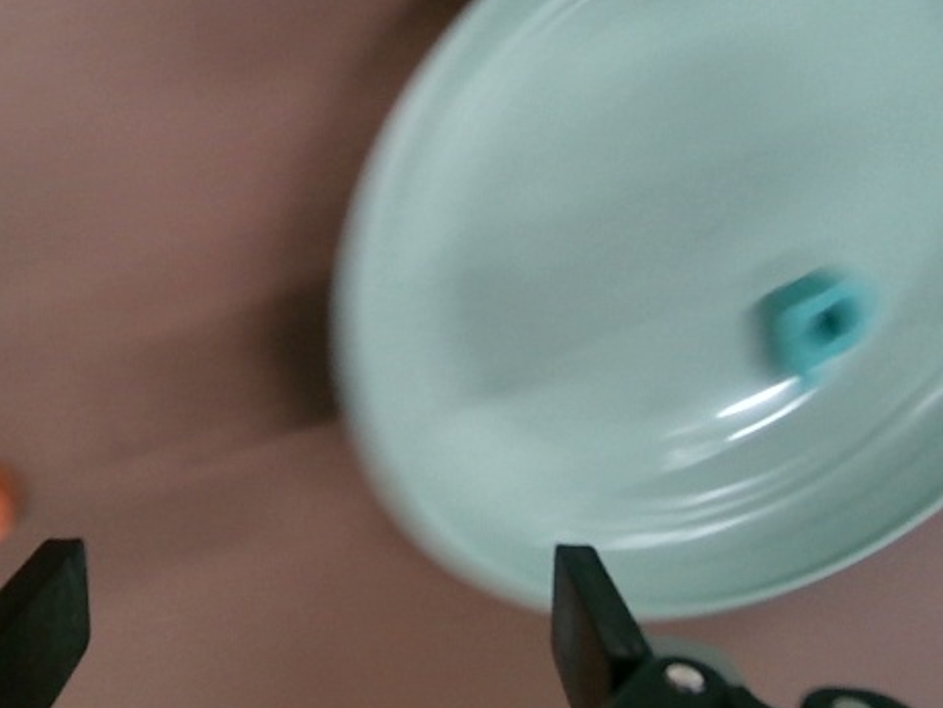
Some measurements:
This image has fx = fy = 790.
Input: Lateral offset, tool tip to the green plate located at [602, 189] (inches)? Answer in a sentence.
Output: The arm's lateral step to align the jaws with the green plate located at [602, 189] is 2.5 inches to the right.
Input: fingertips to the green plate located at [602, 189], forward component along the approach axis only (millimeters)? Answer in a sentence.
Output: The approach-axis offset between the TCP and the green plate located at [602, 189] is 34 millimeters.
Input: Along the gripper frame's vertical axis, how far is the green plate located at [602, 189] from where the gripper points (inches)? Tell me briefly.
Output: Move 3.0 inches up.
